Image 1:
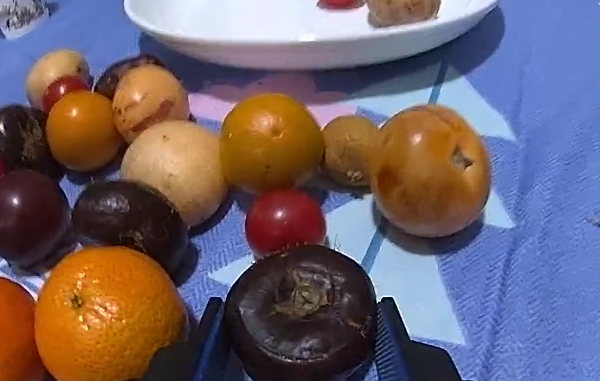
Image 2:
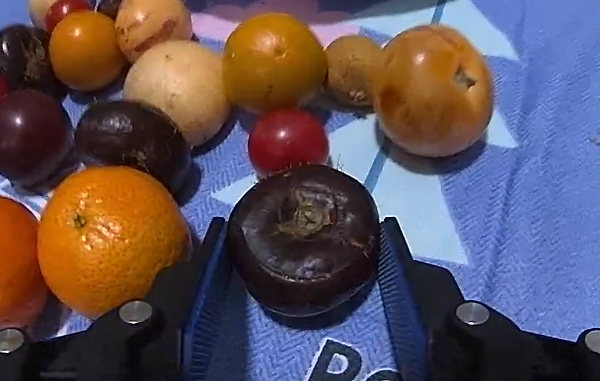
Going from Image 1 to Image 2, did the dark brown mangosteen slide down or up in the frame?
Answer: up
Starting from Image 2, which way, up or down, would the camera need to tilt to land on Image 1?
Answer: up
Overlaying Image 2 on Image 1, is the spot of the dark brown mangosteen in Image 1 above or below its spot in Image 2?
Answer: below
